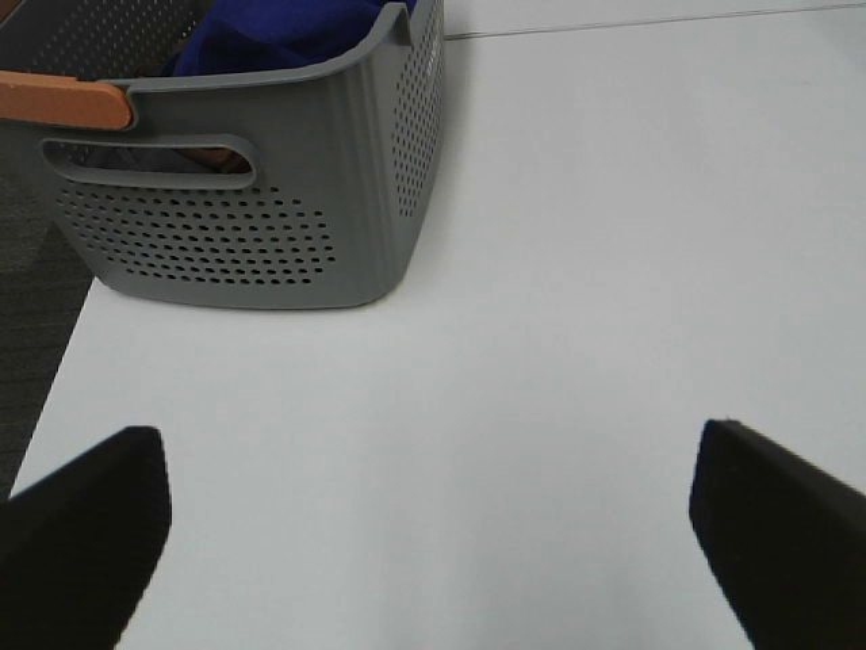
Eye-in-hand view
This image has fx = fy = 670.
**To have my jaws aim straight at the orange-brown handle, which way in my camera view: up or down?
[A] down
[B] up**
B

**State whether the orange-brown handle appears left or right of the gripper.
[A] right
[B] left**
B

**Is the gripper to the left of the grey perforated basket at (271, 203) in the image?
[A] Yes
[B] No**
B

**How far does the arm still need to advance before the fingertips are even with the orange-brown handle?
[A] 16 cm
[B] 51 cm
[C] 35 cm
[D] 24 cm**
D

